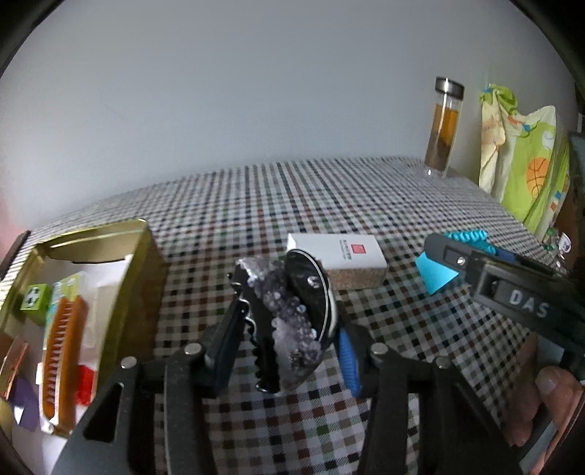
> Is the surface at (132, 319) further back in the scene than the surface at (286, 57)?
no
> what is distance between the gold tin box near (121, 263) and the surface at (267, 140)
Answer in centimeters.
approx. 29.9 cm
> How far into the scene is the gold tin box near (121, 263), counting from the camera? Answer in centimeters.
approx. 18.0 cm
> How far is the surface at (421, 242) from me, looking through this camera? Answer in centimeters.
approx. 21.8 cm
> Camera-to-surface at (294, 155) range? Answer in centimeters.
approx. 38.2 cm
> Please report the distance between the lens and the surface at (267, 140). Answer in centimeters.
approx. 35.5 cm
